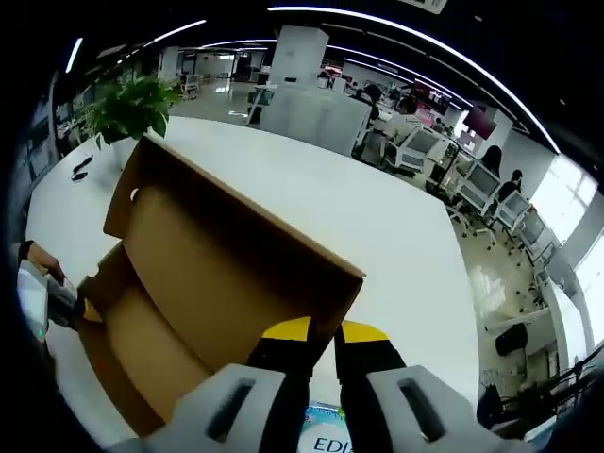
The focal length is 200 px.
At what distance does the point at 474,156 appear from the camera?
2257 mm

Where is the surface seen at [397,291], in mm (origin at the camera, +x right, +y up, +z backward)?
(169, -126, -373)

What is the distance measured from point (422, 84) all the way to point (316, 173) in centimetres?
294.0

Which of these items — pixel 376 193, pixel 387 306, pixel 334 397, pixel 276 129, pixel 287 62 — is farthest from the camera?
pixel 287 62

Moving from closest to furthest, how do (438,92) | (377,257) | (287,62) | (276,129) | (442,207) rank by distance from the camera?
(377,257), (442,207), (276,129), (438,92), (287,62)

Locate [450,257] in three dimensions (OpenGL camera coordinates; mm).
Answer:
(406, -82, -497)

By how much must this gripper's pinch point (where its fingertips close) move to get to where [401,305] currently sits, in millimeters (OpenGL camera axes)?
(159, -94, -223)

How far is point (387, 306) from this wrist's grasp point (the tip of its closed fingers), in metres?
0.27

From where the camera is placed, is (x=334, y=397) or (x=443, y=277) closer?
(x=334, y=397)

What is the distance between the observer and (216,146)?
2.068ft

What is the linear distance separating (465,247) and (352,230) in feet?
7.73

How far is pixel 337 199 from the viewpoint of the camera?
1.792ft

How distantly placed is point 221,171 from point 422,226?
2.098ft

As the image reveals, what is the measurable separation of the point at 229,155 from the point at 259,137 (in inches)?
8.40

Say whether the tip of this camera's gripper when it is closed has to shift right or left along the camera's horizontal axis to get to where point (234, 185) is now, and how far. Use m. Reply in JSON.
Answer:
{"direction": "left", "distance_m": 0.228}

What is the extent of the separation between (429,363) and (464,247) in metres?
2.37

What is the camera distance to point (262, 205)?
460 millimetres

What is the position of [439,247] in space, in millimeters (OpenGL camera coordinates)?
(369, -53, -512)

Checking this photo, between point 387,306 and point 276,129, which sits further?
point 276,129

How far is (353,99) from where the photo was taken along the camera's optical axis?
73.6 cm

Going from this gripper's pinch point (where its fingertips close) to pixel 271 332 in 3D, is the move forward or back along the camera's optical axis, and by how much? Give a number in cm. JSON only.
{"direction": "back", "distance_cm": 4.2}

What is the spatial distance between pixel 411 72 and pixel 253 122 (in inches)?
171.53

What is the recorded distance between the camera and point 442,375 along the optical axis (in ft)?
0.81

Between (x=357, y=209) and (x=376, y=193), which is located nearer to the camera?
(x=357, y=209)

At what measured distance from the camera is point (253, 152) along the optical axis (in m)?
0.64

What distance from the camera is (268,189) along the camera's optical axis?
0.51 m

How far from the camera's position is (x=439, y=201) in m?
0.75
